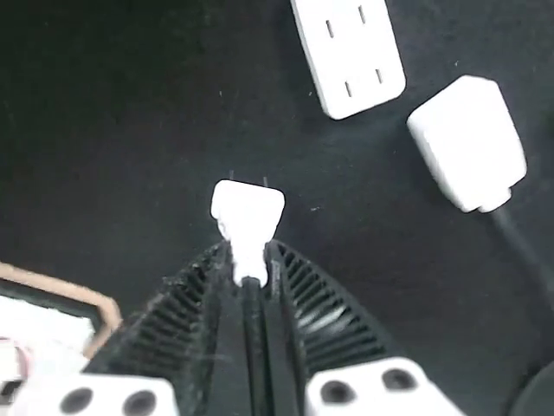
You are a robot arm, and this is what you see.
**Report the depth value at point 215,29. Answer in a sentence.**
Point 215,29 lies at roughly 15.4 centimeters from the camera.

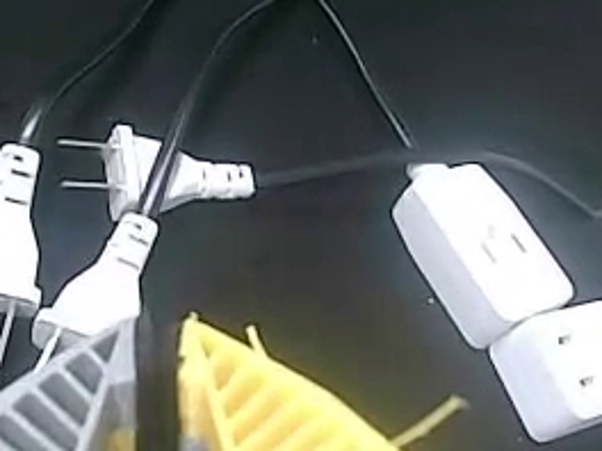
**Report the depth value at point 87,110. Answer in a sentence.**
Point 87,110 lies at roughly 27.8 centimeters from the camera.

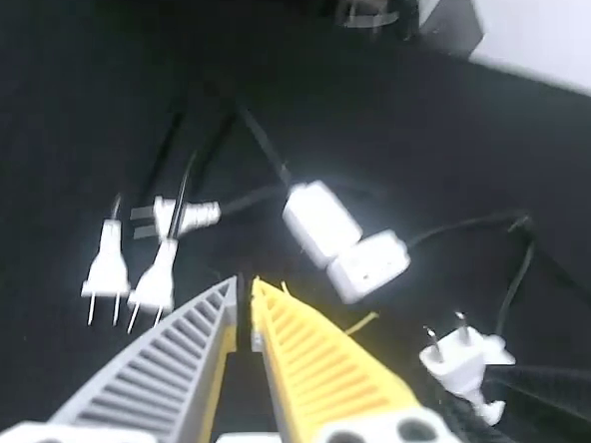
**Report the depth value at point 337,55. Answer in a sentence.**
Point 337,55 lies at roughly 40.7 centimeters from the camera.

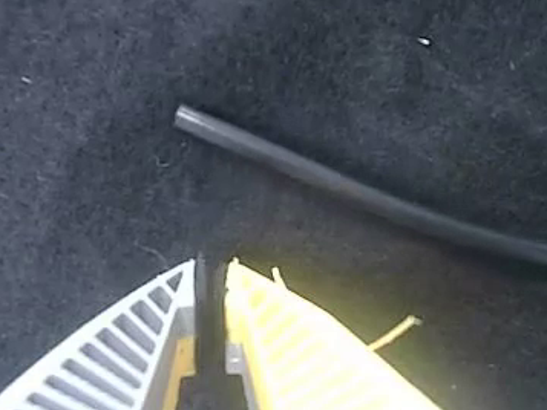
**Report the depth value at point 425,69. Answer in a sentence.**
Point 425,69 lies at roughly 11.9 centimeters from the camera.

